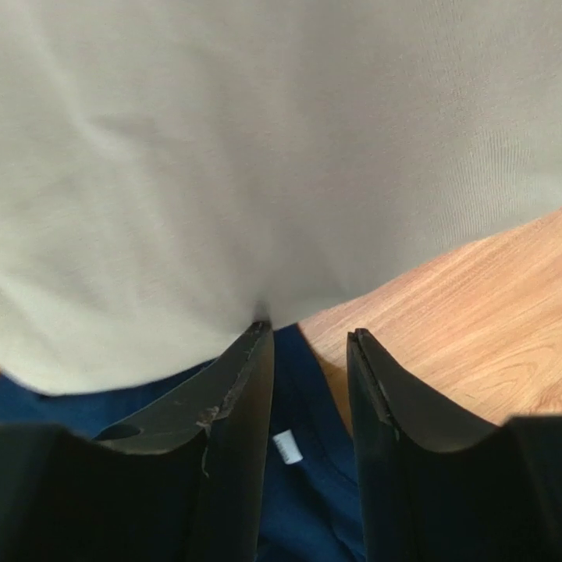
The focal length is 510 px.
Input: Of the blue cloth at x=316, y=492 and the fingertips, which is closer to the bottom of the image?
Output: the blue cloth at x=316, y=492
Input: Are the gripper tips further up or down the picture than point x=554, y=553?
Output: up
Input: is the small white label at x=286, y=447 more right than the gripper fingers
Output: no
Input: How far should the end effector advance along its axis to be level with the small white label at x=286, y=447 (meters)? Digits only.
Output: 0.010
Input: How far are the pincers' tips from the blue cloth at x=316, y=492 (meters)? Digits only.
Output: 0.141
